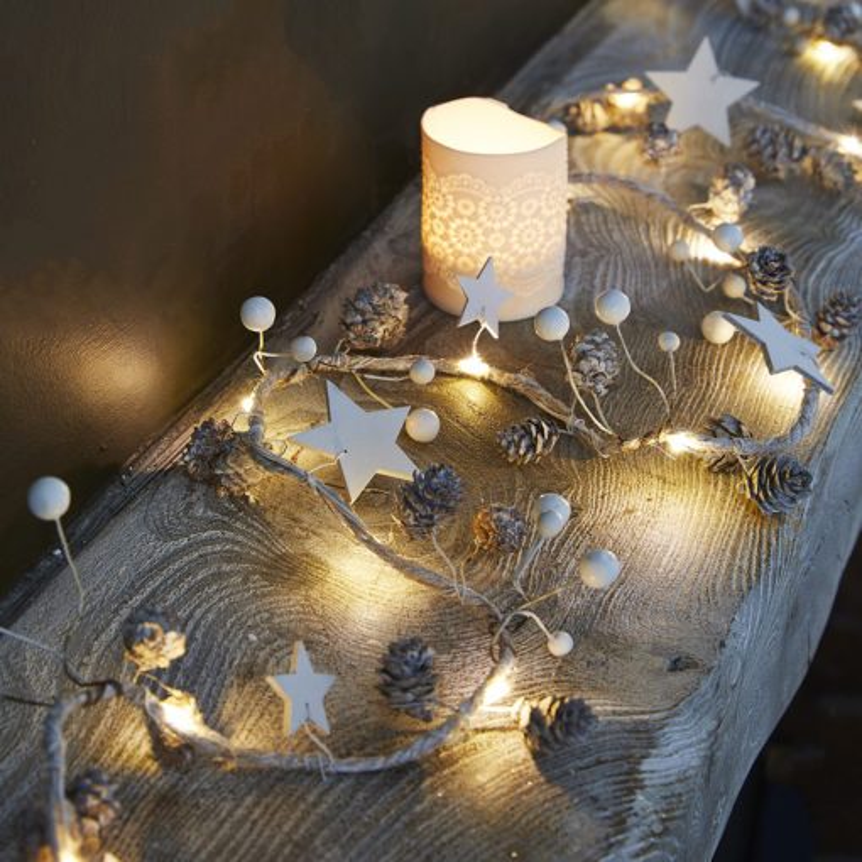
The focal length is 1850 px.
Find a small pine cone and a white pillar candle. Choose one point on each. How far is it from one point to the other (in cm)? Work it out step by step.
Small pine cone: at (409, 678), depth ~ 71.7 cm
White pillar candle: at (492, 203), depth ~ 85.2 cm
Difference across the image ~ 20.4 cm
Depth difference = 85.2 - 71.7 = 13.5 cm
Straight-line distance = sqrt(difference across the image**2 + depth difference**2) = sqrt(20.4**2 + 13.5**2) = 24.5 cm
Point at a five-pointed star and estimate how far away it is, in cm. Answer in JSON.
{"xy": [360, 441], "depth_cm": 78.8}
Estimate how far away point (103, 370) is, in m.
0.800
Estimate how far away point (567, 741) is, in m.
0.705
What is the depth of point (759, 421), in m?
0.848
